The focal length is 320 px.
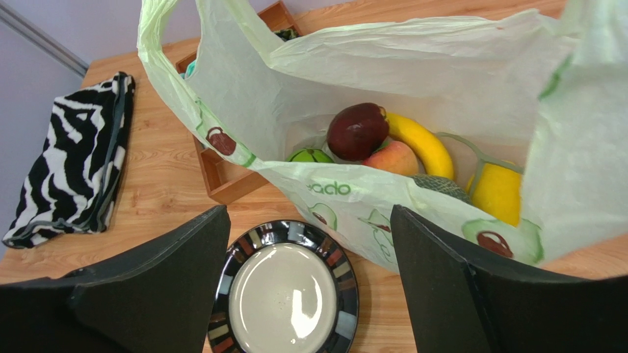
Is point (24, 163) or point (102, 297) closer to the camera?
point (102, 297)

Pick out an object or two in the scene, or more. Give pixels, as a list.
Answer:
- bag (413, 66)

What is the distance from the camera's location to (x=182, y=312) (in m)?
0.096

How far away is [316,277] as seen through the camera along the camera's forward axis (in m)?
0.433

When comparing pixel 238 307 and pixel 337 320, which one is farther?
pixel 238 307

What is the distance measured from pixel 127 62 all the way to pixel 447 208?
2.939ft

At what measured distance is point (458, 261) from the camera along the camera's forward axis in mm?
80

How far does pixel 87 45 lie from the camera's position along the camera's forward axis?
81.6 centimetres

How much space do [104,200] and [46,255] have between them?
0.179m

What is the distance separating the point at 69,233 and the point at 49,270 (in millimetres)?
76

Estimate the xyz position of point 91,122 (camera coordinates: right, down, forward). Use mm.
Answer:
(-490, -119, 702)

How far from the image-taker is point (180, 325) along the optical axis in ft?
0.311

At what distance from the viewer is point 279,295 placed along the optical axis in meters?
0.442

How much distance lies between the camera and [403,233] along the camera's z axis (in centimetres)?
12.7

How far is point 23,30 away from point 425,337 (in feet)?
3.490

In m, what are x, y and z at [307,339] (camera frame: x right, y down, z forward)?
(-0.004, 0.212, 0.406)

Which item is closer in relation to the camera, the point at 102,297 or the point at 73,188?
the point at 102,297

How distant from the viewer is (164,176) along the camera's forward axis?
61.5cm
